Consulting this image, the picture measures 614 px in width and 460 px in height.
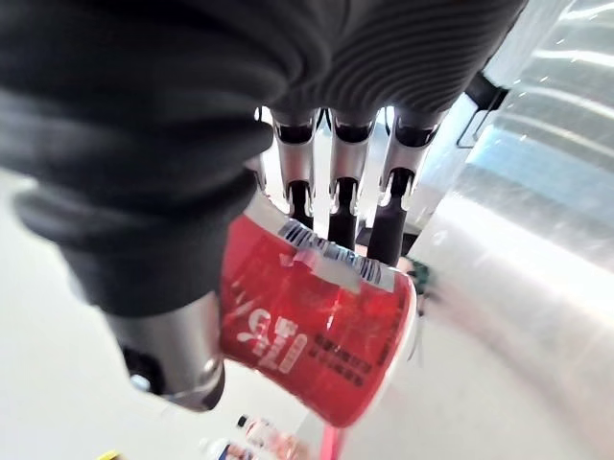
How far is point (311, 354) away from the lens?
9.0 cm

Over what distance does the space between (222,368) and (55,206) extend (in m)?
0.06

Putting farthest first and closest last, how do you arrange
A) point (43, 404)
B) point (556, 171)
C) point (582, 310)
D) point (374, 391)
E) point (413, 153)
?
point (43, 404) > point (556, 171) > point (582, 310) > point (413, 153) > point (374, 391)

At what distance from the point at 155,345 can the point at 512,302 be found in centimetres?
30.2

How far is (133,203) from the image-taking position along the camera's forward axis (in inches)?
1.95

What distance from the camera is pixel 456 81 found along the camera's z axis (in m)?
0.08

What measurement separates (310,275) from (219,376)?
41 mm

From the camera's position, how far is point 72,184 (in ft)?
0.15

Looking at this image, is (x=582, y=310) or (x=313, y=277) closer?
(x=313, y=277)

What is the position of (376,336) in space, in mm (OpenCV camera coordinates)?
(24, 30, 92)

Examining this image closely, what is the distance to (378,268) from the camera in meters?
0.11

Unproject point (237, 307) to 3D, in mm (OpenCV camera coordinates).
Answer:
(-19, 20, 89)

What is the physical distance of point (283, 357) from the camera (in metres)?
0.09

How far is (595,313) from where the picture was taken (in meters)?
0.20

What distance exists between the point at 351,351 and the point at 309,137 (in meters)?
0.10

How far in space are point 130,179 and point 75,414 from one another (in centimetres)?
84.6

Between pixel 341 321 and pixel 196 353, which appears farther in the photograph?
pixel 341 321

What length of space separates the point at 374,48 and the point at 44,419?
0.89m

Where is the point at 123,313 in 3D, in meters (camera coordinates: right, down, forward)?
(-0.036, 0.015, 0.060)

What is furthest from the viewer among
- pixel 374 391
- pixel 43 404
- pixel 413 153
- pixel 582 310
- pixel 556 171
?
pixel 43 404

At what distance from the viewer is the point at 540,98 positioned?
0.33 metres

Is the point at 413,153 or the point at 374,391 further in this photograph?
the point at 413,153

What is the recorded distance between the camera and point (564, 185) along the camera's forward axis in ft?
0.86
